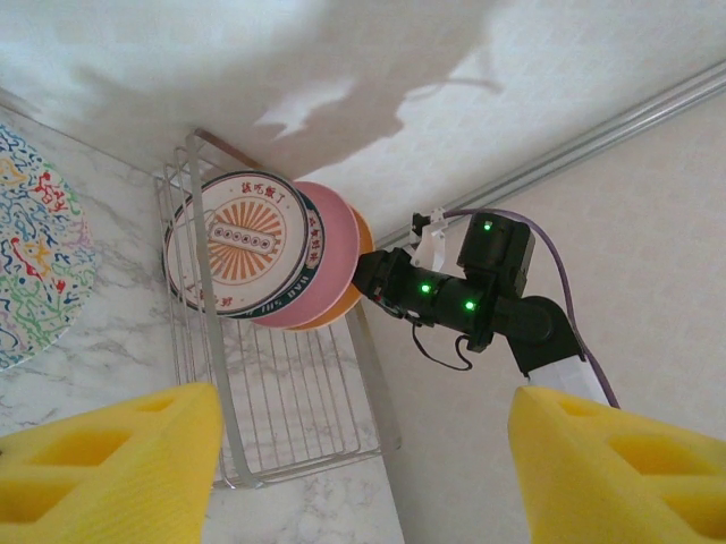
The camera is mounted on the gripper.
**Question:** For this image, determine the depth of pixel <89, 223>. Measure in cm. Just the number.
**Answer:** 46.9

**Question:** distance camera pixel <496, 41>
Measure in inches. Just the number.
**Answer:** 20.4

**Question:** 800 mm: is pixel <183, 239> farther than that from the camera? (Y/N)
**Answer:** N

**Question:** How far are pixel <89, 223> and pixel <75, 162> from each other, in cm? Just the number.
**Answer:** 7.7

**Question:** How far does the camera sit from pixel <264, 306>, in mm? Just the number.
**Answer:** 487

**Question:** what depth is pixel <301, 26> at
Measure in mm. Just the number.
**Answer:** 442

